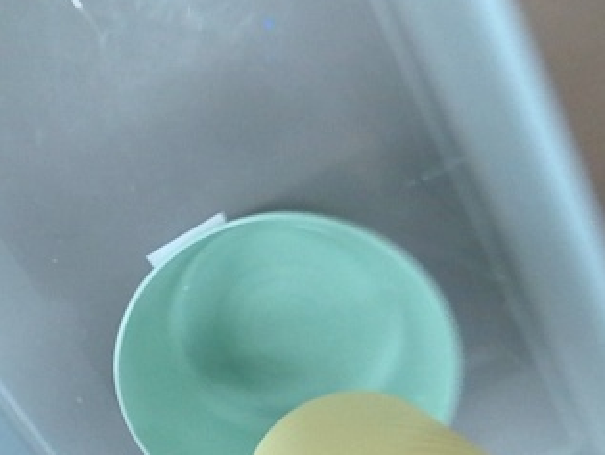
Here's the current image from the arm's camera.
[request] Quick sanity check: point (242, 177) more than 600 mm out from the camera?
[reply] Nope.
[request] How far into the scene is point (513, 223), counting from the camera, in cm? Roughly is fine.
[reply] Depth: 29 cm.
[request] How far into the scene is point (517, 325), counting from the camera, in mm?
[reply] The depth is 300 mm.
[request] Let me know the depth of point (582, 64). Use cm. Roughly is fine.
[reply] The camera is 27 cm from point (582, 64).
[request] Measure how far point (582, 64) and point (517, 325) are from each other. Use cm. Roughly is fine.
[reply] The distance is about 10 cm.
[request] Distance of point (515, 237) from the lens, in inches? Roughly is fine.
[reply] About 11 in.
